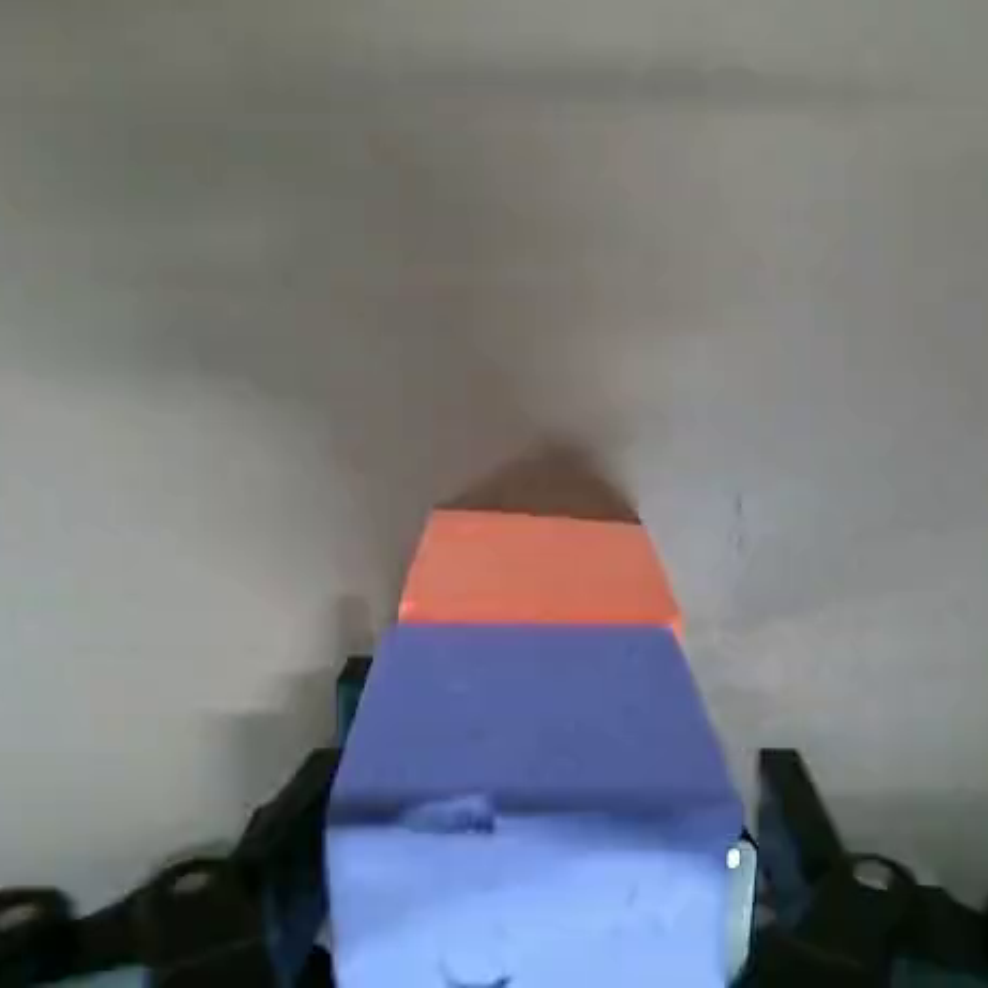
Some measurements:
Which way should you move, and how far in each direction, so you point directly at the orange block @ (x=543, y=573)? I need it in centimetres.

left 0.7cm; up 2.7cm

Quick sanity check: is the purple block @ (x=530, y=809) closer than 2cm to the end effector tips?

no

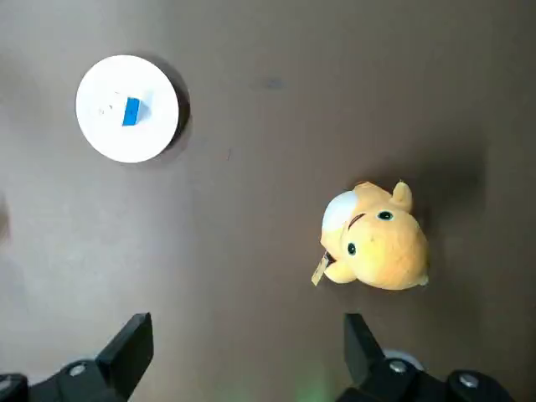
Quick sanity check: is the yellow plush closer than 20cm to the end effector tips?

no

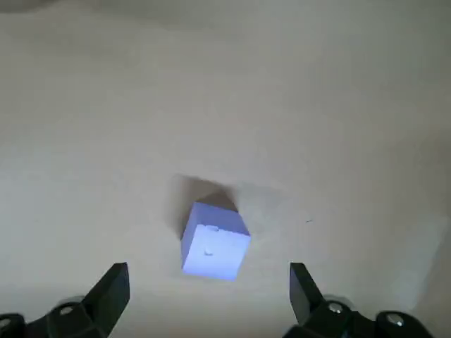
Quick sanity check: is the purple block closer than 30cm to the end effector tips?

yes

